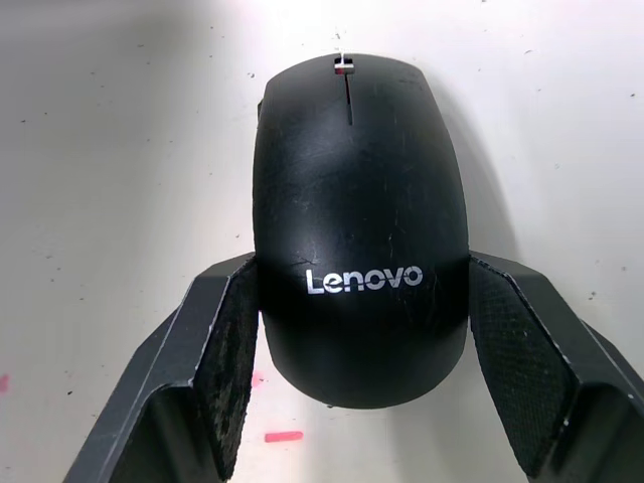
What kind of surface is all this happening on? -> It is a pale, whitish surface scattered with small dark specks and a few pinkish-red marks.
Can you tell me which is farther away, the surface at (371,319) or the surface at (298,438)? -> The surface at (298,438).
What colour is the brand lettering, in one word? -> White
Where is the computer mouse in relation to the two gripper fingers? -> The mouse is between the two gripper fingers.
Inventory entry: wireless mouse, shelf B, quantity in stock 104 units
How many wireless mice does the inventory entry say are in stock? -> 104 units
